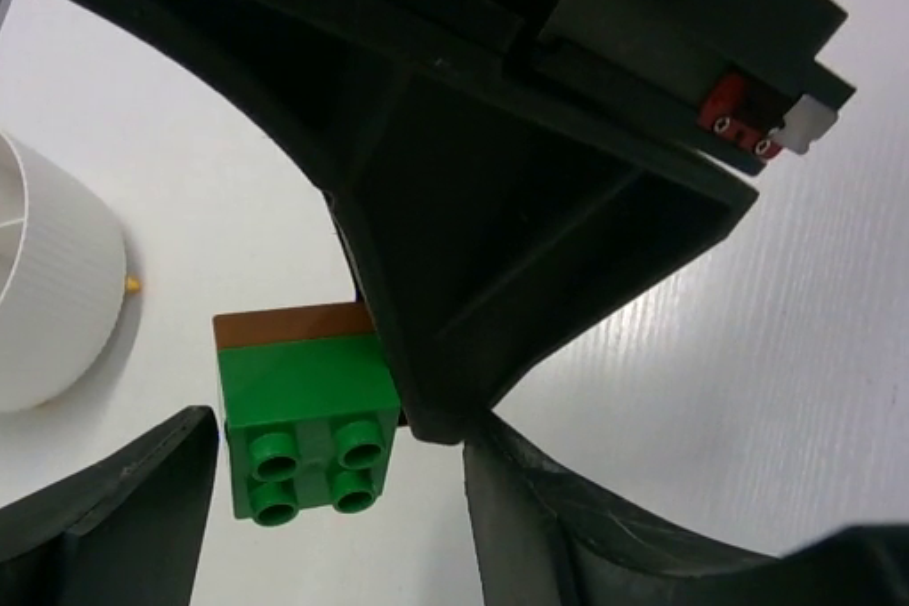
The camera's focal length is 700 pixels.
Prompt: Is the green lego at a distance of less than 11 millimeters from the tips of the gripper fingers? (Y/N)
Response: N

